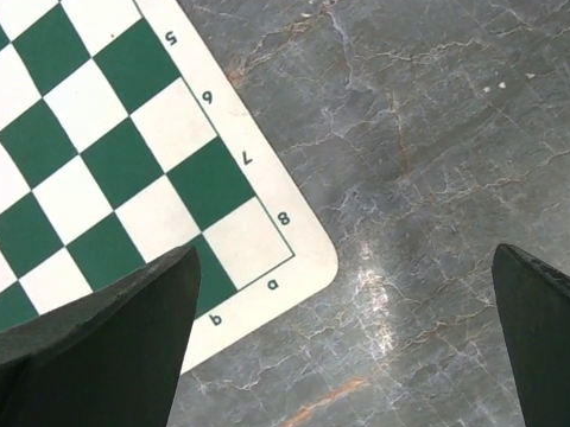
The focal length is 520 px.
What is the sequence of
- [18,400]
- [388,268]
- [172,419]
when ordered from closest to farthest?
1. [18,400]
2. [388,268]
3. [172,419]

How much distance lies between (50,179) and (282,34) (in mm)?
153

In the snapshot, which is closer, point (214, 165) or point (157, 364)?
point (157, 364)

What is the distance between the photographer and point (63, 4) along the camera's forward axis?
0.291 meters

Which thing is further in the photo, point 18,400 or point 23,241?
point 23,241

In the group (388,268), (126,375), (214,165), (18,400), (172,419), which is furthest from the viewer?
(172,419)

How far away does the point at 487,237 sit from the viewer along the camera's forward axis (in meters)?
0.240

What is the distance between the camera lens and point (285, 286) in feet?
0.888

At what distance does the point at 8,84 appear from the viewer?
0.305 metres

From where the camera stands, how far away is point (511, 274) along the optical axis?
0.129 m

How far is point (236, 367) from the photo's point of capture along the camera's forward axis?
28.4 cm

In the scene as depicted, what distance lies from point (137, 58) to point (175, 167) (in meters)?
0.061

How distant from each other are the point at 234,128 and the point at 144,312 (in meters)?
0.169

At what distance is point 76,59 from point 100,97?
25 millimetres

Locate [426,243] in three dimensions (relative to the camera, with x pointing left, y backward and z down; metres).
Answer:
(-0.070, -0.249, 0.015)

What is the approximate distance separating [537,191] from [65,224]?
25.1cm

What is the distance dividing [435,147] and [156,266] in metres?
0.159

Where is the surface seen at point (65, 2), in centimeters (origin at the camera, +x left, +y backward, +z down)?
(11.7, -29.0, -11.4)

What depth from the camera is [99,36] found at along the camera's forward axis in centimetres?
28.7

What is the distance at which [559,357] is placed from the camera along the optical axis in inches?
3.86

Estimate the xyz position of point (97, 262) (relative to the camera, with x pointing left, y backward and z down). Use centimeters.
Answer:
(10.2, -30.0, 2.7)

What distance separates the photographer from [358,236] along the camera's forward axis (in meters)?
0.258

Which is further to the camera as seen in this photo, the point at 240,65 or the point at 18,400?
the point at 240,65
